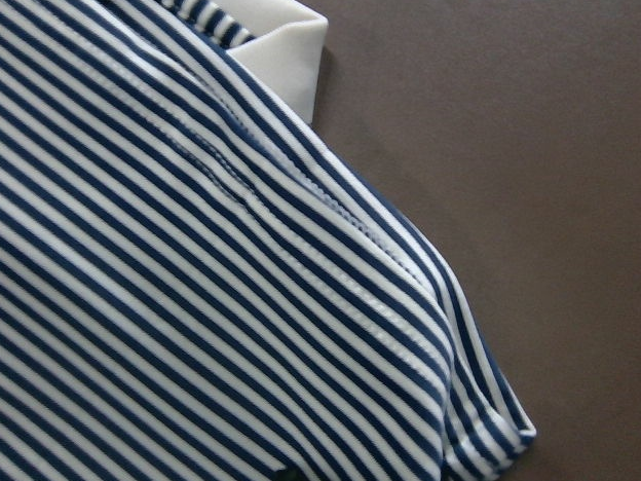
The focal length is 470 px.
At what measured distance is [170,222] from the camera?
0.504 ft

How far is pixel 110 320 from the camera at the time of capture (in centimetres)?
14.8

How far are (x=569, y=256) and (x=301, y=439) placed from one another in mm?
109

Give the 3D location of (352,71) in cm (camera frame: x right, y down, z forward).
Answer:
(1.2, -6.0, 17.0)

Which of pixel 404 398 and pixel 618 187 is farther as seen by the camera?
pixel 618 187

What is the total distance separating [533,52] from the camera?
6.76 inches

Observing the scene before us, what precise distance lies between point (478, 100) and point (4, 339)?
176 millimetres

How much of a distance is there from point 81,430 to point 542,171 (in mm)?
174

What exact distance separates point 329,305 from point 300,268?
0.015m

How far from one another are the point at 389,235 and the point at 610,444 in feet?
0.330

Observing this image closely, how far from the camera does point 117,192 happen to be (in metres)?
0.155

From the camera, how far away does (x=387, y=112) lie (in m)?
0.168

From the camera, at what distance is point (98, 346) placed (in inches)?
5.82

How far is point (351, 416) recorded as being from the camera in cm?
14.6

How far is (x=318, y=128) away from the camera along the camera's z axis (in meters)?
0.167

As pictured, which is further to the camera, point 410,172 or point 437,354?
point 410,172

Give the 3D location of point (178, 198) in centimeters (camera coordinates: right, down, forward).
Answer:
(-4.6, -1.4, 15.5)

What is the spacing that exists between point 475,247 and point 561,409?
0.060 meters

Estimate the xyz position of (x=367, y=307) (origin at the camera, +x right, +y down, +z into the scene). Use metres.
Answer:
(0.015, 0.021, 0.149)

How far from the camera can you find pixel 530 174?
16.7cm
